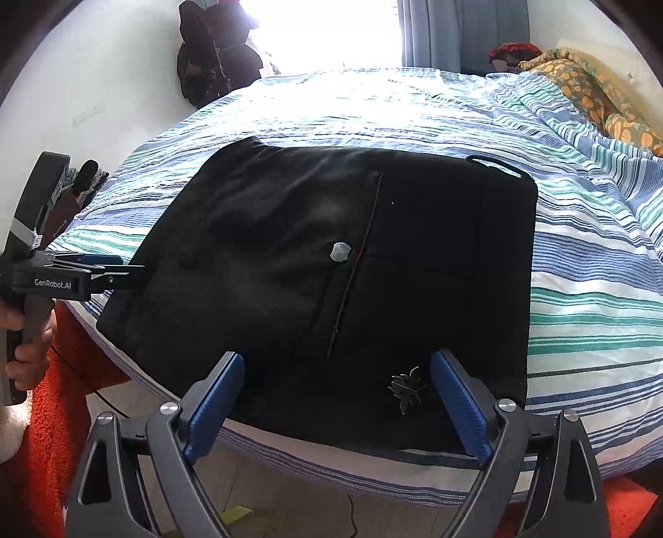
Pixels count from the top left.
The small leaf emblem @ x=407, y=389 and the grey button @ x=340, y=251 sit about 8.8 centimeters from each other.
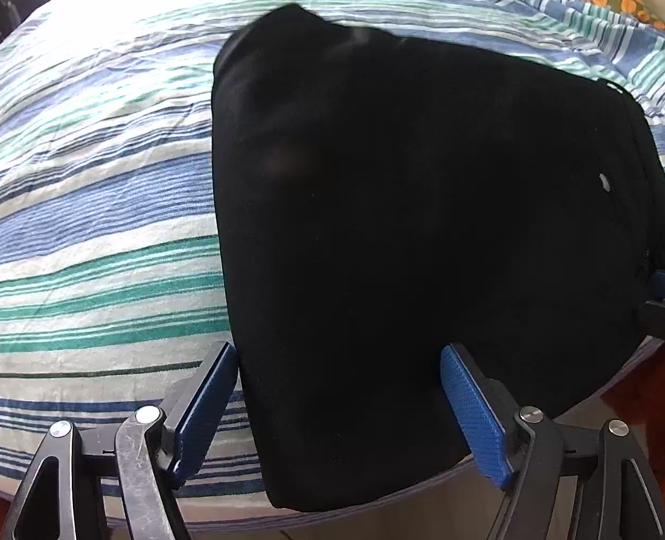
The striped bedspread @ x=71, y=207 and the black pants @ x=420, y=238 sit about 22.7 centimeters from each other.
